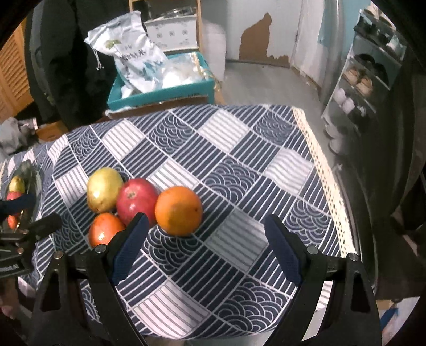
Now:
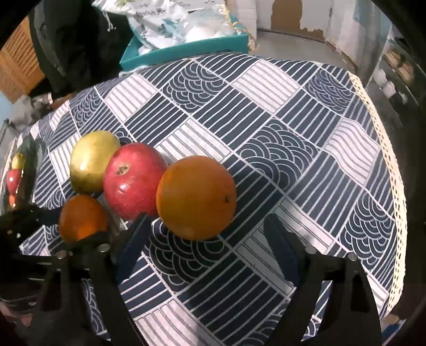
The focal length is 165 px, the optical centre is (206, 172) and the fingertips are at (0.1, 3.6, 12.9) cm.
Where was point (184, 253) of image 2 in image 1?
[172, 249]
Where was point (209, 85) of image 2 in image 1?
[182, 132]
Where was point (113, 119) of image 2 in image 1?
[110, 157]
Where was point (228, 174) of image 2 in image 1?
[197, 196]
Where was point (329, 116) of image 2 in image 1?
[271, 149]
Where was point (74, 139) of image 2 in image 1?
[76, 170]
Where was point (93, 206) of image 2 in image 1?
[114, 220]
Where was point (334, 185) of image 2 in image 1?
[273, 197]
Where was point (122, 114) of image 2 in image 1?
[118, 153]
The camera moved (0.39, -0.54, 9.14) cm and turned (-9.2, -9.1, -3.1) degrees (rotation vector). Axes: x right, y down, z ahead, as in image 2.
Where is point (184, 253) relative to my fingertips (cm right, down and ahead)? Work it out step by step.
In image 1: (172, 249)
Lens distortion: small
Corrected for the turn = (172, 249) rotated by (9.2, 9.1, 3.1) degrees = (197, 216)
Shift in y = 216 - 253 = -37 px
Pixels from centre = 216 - 172 = 44 px
Depth = (focal length · move down - pixels from centre · move ahead) / shift = (165 · (-0.54) - 44 · 9.14) / (-37) = (-89.1 - 402.16) / (-37) = -491.26 / (-37) = 13.3 cm
Right of the camera ≈ -1.9 cm
Down from the camera ≈ 7.3 cm
From the fingertips = (right, down, depth) - fingertips = (-1.9, 7.3, 13.3) - (0.1, 3.6, 12.9) = (-2.0, 3.7, 0.4) cm
Between the fingers? no
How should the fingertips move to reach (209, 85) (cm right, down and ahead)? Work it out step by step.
In image 1: (182, 132)
Lens distortion: too large to triangulate
Estimated depth ≈ 20.6 cm
Right of the camera ≈ 0.5 cm
Down from the camera ≈ -12.1 cm
From the fingertips = (right, down, depth) - fingertips = (0.5, -12.1, 20.6) - (0.1, 3.6, 12.9) = (0.4, -15.7, 7.7) cm
Between the fingers? no
